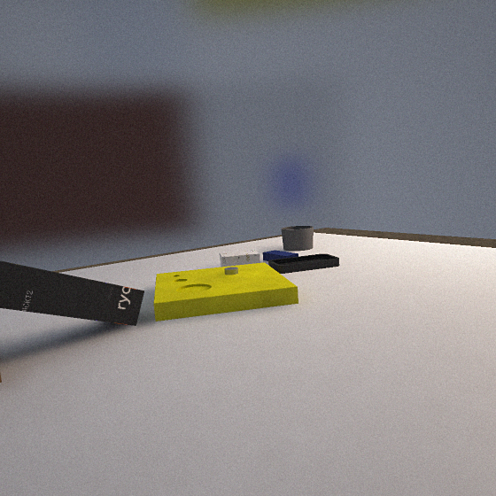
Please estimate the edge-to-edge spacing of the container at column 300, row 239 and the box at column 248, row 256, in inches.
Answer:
5 inches
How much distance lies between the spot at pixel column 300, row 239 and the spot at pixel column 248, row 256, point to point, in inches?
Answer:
7 inches
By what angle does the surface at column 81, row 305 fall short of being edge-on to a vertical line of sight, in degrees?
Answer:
0 degrees
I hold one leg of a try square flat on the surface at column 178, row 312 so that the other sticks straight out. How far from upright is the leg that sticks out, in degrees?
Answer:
90 degrees
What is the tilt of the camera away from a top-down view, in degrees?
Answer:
81 degrees
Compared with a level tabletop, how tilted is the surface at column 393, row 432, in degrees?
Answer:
0 degrees
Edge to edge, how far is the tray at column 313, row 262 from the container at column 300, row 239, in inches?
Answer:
5 inches
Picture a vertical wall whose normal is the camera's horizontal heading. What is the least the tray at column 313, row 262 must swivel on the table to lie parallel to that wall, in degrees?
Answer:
16 degrees
